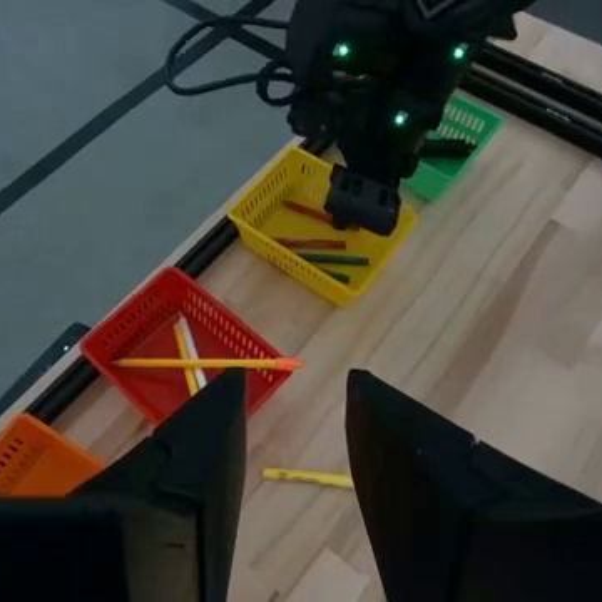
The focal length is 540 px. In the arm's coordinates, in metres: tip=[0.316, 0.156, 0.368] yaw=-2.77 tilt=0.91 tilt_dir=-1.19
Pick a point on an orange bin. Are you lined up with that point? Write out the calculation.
Orange bin: pixel (12, 460)
Where the gripper would land if lowered vertically: (277, 581)
Offset right in the picture ≈ -0.216 m
Offset up in the picture ≈ 0.084 m
Picture right, in the arm's axes = (cos(yaw), sin(yaw)) = (cos(-2.77), sin(-2.77)) = (-0.932, -0.363)
Picture up, in the arm's axes = (-sin(yaw), cos(yaw)) = (0.363, -0.932)
Move = offset right × picture right + offset up × picture up = -0.216 × (-0.932, -0.363) + 0.084 × (0.363, -0.932) = (0.232, 0.000) m
New position = tip + move = (0.316, 0.156) + (0.232, 0.000) = (0.548, 0.156) m
Length of the move = √(0.232² + 0.000²) = 0.232 m
Lined up (within 0.02 m)? 0.232 ≥ 0.02, so no
